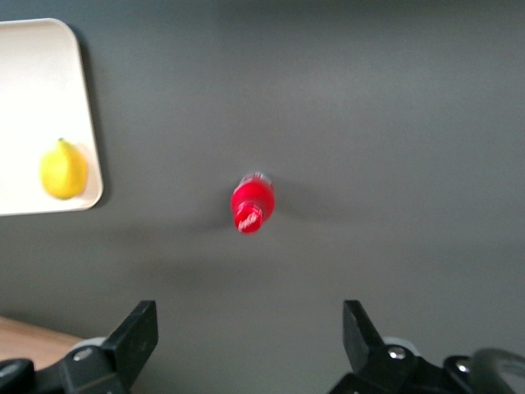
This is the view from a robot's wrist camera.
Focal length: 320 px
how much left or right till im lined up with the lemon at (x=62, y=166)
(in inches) left 10.2 in
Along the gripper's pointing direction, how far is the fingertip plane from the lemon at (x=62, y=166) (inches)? approximately 10.5 in
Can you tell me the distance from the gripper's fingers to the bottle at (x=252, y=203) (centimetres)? approximately 19.5 cm
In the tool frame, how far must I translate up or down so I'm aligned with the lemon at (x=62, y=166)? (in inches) up 2.4 in
